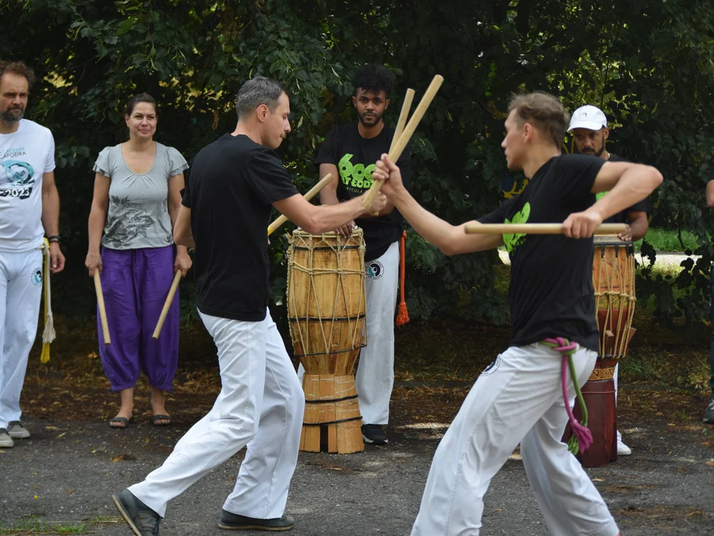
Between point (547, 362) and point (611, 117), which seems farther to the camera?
point (611, 117)

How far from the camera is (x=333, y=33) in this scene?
26.3 feet

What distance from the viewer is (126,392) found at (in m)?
6.86

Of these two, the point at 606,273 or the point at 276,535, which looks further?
the point at 606,273

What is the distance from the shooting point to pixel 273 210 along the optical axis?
7.56m

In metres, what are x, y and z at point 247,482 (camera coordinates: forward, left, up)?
(4.77, 0.50, -0.98)

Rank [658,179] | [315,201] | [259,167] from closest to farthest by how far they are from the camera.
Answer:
[658,179] < [259,167] < [315,201]

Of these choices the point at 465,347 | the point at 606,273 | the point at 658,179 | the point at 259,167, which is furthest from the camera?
the point at 465,347

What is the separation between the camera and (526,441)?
160 inches

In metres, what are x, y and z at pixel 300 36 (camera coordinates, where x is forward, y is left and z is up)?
(7.27, 0.39, 1.60)

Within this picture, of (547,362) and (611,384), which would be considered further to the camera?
(611,384)

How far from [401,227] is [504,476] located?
1.74 meters

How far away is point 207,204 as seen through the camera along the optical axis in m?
4.52

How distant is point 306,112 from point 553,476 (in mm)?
3700

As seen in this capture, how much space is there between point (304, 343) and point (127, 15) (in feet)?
9.36

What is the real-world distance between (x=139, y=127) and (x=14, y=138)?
757 mm

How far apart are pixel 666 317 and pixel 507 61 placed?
272cm

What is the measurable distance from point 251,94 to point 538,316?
171cm

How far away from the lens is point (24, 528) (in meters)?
4.70

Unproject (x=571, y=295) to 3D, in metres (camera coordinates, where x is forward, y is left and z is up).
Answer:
(3.84, -0.79, -0.10)

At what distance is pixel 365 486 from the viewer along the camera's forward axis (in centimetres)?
552

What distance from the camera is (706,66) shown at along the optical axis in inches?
312

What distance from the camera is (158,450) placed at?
6266 millimetres
